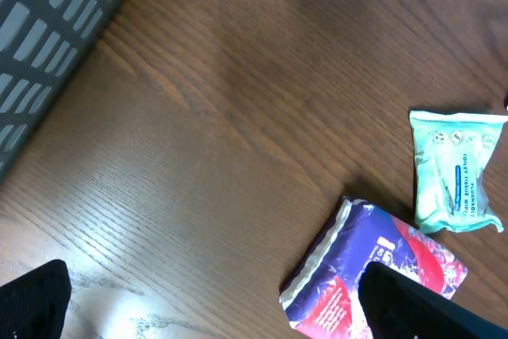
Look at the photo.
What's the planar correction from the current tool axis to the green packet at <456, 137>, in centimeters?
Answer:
24.4cm right; 3.2cm down
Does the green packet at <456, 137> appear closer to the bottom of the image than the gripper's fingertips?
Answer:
no
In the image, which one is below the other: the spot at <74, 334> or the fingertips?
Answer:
the spot at <74, 334>
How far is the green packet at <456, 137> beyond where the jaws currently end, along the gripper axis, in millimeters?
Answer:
approx. 215mm
